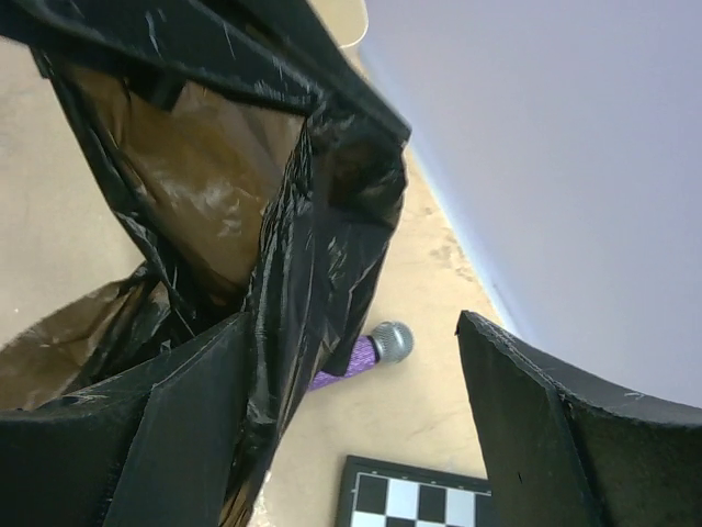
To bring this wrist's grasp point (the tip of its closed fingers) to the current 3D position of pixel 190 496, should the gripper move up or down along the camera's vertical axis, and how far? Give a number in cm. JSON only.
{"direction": "down", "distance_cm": 3.2}

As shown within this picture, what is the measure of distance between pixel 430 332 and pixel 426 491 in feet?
0.634

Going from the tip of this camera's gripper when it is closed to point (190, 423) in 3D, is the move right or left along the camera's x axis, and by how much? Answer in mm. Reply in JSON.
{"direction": "left", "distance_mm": 36}

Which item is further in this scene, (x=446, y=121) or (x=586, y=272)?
(x=446, y=121)

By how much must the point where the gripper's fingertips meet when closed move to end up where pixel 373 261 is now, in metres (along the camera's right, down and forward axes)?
(0.007, -0.021, 0.036)

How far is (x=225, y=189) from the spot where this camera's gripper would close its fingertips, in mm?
74

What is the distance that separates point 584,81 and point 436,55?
0.796ft

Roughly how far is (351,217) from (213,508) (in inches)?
4.21

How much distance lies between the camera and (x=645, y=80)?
1.398 ft

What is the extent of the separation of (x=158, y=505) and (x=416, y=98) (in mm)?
714

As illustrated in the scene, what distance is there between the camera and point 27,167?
1.561 ft

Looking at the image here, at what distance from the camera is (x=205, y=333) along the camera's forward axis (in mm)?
121

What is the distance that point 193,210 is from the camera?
0.542ft

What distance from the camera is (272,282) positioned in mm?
135

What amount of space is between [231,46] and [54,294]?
0.426 m

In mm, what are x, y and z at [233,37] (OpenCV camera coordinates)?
(-36, -65, 120)

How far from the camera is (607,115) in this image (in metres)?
0.466

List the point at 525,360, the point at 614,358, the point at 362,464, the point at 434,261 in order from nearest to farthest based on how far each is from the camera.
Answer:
the point at 525,360, the point at 362,464, the point at 614,358, the point at 434,261

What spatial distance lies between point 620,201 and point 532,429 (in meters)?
0.479

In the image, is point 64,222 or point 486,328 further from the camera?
point 64,222

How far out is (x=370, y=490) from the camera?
1.472 feet

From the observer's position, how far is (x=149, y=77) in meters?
0.147

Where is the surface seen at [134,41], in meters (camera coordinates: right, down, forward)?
(-0.055, -0.056, 0.105)

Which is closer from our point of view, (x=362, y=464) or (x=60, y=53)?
(x=60, y=53)

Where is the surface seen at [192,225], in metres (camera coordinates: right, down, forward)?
(-0.065, -0.017, 0.166)

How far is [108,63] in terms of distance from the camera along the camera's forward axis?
12.4 centimetres

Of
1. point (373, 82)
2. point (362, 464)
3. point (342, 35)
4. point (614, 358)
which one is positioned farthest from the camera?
point (373, 82)
